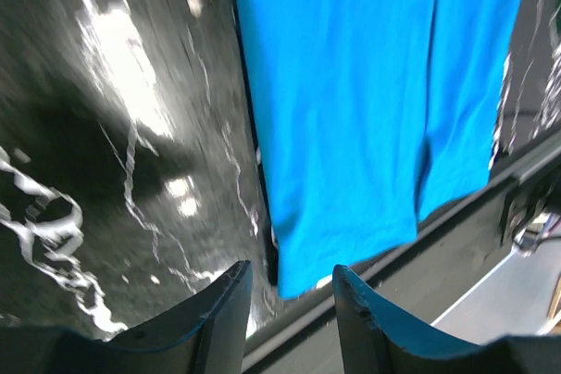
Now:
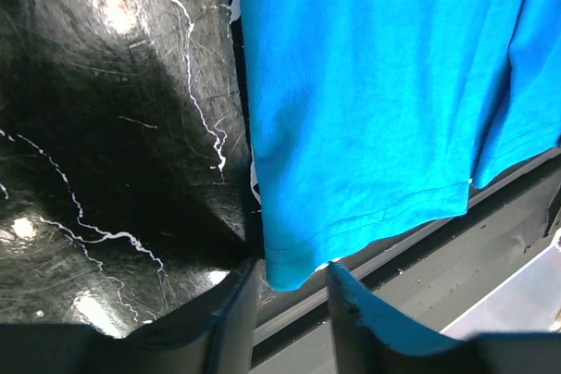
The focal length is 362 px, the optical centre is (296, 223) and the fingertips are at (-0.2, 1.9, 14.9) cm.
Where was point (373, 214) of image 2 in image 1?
[348, 247]
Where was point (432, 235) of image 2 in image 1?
[403, 255]
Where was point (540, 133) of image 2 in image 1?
[462, 178]
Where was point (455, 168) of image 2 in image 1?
[403, 210]
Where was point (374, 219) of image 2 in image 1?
[349, 251]
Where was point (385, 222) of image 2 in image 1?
[357, 252]
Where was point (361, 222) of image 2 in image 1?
[341, 254]
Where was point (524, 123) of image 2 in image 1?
[447, 174]
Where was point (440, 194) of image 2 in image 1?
[394, 229]
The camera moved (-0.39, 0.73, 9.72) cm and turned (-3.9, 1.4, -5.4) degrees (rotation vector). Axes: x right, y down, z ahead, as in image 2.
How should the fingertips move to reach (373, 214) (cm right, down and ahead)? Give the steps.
Same point in image 1: (348, 247)
Lens distortion: small
Corrected for the turn = (348, 247) rotated by (3.9, -1.4, 5.4) degrees = (338, 227)
Parallax in x = 338 − 373 = -35 px
Pixels from centre = 338 − 296 = 42 px
Depth = (focal length × move right − pixels from centre × move ahead) ÷ parallax = (362 × (-0.39) − 42 × 9.72) ÷ (-35) = (-141.18 − 408.24) ÷ (-35) = -549.42 ÷ (-35) = 15.7 cm
Right of the camera = (x − centre x) × depth ÷ focal length = (373 − 296) × 15.7 ÷ 362 = 3.3 cm
Down from the camera = (y − centre y) × depth ÷ focal length = (214 − 223) × 15.7 ÷ 362 = -0.4 cm
Offset = (right, down, depth) − fingertips = (3.3, -0.4, 15.7) − (-0.2, 1.9, 14.9) = (3.5, -2.3, 0.8) cm
Is that point where the fingertips would close? no
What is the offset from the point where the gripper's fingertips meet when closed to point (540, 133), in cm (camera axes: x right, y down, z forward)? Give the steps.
Same point in image 1: (462, 178)
Lens distortion: small
Corrected for the turn = (462, 178) rotated by (3.9, -1.4, 5.4) degrees = (458, 169)
Parallax in x = 458 − 540 = -82 px
Pixels from centre = 458 − 296 = 162 px
Depth = (focal length × move right − pixels from centre × move ahead) ÷ parallax = (362 × (-0.39) − 162 × 9.72) ÷ (-82) = (-141.18 − 1574.64) ÷ (-82) = -1715.82 ÷ (-82) = 20.9 cm
Right of the camera ≈ 14.3 cm
Down from the camera ≈ -5.3 cm
Offset = (right, down, depth) − fingertips = (14.3, -5.3, 20.9) − (-0.2, 1.9, 14.9) = (14.5, -7.2, 6.0) cm
Is that point where the fingertips would close? no
